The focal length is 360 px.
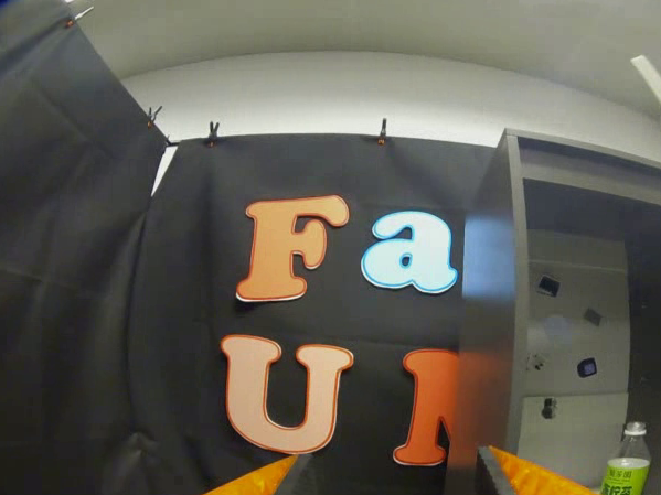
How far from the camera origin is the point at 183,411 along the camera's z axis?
76.2cm

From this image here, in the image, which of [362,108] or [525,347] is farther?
[362,108]

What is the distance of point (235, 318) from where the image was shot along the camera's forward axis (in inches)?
32.17

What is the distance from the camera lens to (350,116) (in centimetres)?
192.1

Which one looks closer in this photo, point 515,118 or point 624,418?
point 624,418

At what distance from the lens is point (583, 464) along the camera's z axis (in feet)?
1.333

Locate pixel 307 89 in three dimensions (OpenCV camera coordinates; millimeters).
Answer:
(-187, -1137, 2037)

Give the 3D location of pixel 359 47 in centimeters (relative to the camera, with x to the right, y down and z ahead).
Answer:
(11.9, -158.5, 208.2)

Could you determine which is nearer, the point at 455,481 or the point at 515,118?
the point at 455,481

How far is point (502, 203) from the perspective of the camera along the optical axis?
0.398 metres

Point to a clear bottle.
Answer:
[628,466]

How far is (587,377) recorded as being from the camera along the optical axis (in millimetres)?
487

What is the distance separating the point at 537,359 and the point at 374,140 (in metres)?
0.839

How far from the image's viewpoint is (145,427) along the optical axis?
0.705 m

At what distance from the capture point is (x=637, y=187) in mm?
365

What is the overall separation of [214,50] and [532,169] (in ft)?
8.872

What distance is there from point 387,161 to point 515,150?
630 mm

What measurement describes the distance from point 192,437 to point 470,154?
1195 millimetres

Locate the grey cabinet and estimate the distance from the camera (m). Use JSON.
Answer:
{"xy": [486, 336], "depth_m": 0.409}
